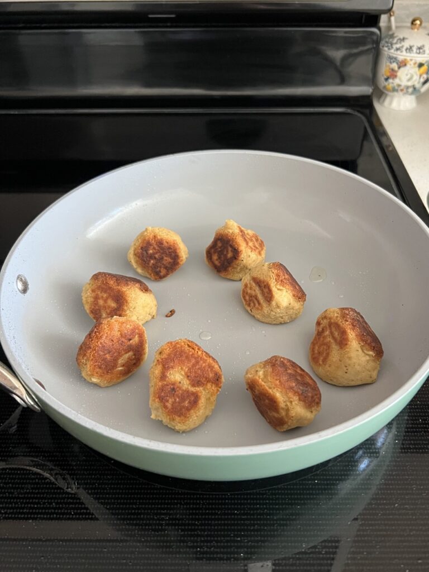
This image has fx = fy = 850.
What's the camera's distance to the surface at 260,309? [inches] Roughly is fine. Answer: 22
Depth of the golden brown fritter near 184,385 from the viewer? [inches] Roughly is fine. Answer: 19
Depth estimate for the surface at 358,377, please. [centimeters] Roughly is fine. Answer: 51
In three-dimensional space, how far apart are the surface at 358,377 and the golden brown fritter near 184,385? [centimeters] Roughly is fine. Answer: 10
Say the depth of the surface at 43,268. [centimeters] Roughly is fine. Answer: 58
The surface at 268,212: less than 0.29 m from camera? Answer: No
